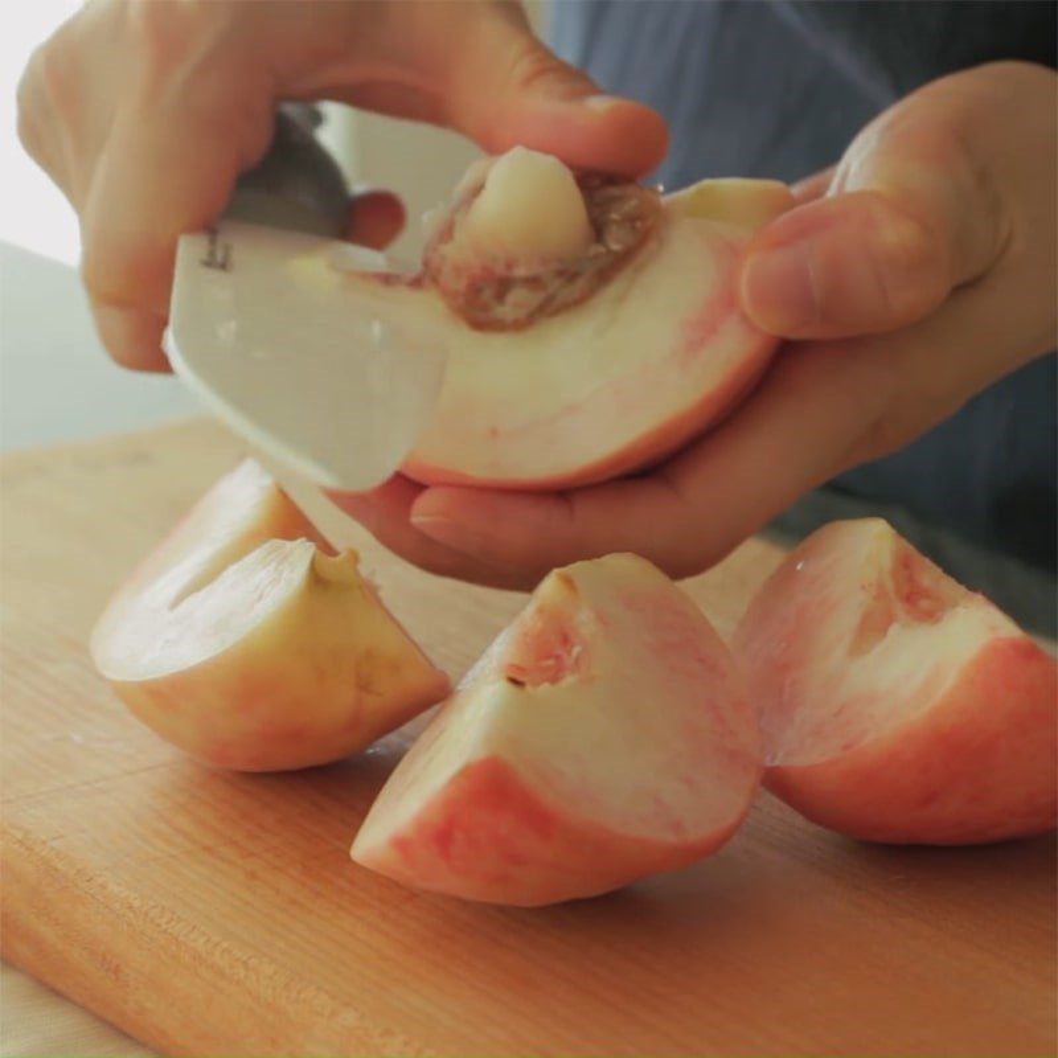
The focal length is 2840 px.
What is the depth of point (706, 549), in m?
0.489
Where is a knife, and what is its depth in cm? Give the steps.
Location: (300, 325)
Edges: (245, 175), (359, 489)
Size in the image = √((359 - 245)² + (489 - 175)²) = 334 px
Actual size ≈ 5.1 cm
Depth = focal length · actual size / size in the image = 2840 · 5.1 / 334 = 43.4 cm
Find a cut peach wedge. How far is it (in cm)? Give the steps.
Location: (579, 322)
Edges: (405, 464), (790, 206)
Size in the image = √((790 - 405)² + (464 - 206)²) = 463 px
Actual size ≈ 7.6 cm
Depth = focal length · actual size / size in the image = 2840 · 7.6 / 463 = 46.6 cm
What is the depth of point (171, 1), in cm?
49.3
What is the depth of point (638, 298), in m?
0.462
